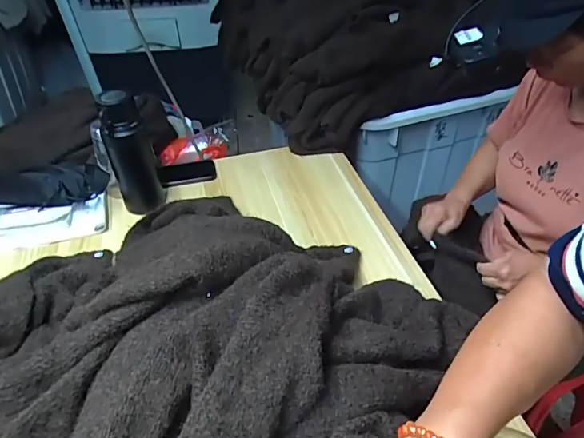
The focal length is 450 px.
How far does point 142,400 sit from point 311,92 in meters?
0.811

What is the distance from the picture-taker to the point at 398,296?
0.686 metres

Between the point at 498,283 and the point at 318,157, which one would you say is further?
the point at 318,157

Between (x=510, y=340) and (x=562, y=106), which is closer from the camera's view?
(x=510, y=340)

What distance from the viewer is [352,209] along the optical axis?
35.61 inches

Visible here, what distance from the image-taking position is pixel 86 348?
0.522m

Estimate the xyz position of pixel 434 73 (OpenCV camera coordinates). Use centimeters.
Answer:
(35.4, -36.0, 110.6)

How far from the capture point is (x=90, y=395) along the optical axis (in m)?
0.493

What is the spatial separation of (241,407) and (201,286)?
169 millimetres

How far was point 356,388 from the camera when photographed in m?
0.467

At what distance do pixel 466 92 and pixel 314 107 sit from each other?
0.408m

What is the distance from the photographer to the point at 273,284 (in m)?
0.534

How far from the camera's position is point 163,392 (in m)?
0.429

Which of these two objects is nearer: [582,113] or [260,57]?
[582,113]

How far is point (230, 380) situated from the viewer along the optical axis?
0.436m

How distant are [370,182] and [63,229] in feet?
2.546

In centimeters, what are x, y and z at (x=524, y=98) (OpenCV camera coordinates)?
(42.6, -22.1, 81.9)

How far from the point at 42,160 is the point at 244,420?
2.668 ft

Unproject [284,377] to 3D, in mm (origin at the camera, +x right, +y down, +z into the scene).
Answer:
(-7, 156, 439)

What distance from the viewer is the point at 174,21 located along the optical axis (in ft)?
5.615

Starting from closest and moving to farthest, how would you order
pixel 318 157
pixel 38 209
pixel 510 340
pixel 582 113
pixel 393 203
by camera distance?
pixel 510 340
pixel 582 113
pixel 38 209
pixel 318 157
pixel 393 203

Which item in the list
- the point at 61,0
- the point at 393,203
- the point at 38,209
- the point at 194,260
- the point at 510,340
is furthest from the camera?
the point at 61,0

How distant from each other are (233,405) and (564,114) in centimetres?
67.5
